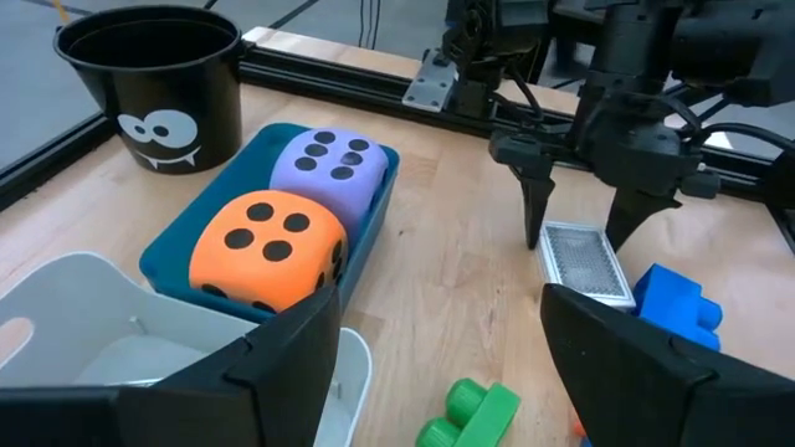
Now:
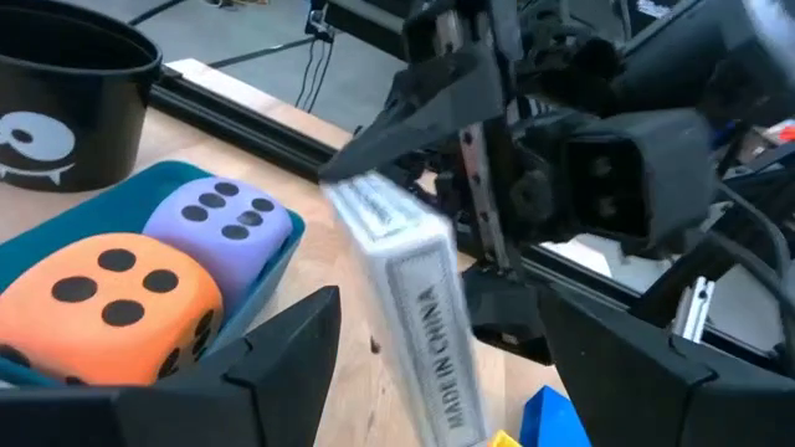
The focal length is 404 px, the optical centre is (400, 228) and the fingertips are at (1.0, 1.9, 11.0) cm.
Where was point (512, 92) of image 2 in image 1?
out of view
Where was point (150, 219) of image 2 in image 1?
[273, 175]
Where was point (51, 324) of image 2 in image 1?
[232, 266]
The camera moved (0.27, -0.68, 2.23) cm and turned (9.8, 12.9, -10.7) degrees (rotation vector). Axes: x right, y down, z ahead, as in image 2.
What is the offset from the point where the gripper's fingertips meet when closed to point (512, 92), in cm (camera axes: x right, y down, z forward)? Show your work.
In image 1: out of view, so can't triangulate
Depth by eye: about 16.7 cm
Right of the camera = (x - centre x) * depth / focal length = (512 - 400) * 16.7 / 404 = 4.6 cm
Down from the camera = (y - centre y) * depth / focal length = (92 - 228) * 16.7 / 404 = -5.6 cm
From the fingertips = (right, down, depth) - fingertips = (4.6, -5.6, 16.7) - (1.0, 1.9, 11.0) = (3.6, -7.5, 5.7) cm
Between the fingers? no
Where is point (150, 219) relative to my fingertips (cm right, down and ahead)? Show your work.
In image 1: (273, 175)
Lens distortion: small, but there's too little parallax to triangulate reliably
Depth by eye: about 24.4 cm
Right of the camera = (x - centre x) * depth / focal length = (150 - 400) * 24.4 / 404 = -15.1 cm
Down from the camera = (y - centre y) * depth / focal length = (219 - 228) * 24.4 / 404 = -0.5 cm
From the fingertips = (right, down, depth) - fingertips = (-15.1, -0.5, 24.4) - (1.0, 1.9, 11.0) = (-16.1, -2.4, 13.4) cm
Between the fingers? no
